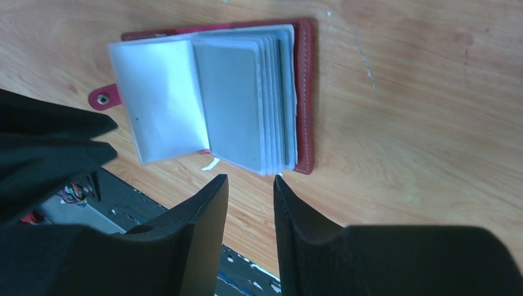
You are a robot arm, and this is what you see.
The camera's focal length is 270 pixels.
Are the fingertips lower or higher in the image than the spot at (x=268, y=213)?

Higher

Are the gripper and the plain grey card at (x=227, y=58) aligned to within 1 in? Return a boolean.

False

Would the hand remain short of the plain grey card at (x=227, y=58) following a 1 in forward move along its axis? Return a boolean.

True

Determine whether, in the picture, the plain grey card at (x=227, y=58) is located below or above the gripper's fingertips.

Above

